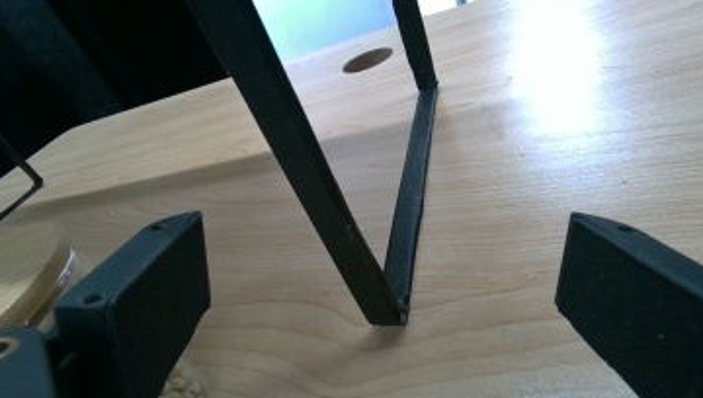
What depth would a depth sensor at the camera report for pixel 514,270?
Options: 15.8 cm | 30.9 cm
15.8 cm
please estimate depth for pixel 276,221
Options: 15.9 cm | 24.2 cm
24.2 cm
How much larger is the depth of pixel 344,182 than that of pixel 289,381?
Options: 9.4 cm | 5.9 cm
9.4 cm
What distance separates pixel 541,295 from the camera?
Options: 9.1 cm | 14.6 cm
14.6 cm
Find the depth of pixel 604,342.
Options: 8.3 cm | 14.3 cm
8.3 cm
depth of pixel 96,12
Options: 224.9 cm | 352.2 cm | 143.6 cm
143.6 cm
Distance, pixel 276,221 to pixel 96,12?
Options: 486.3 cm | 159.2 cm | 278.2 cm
159.2 cm
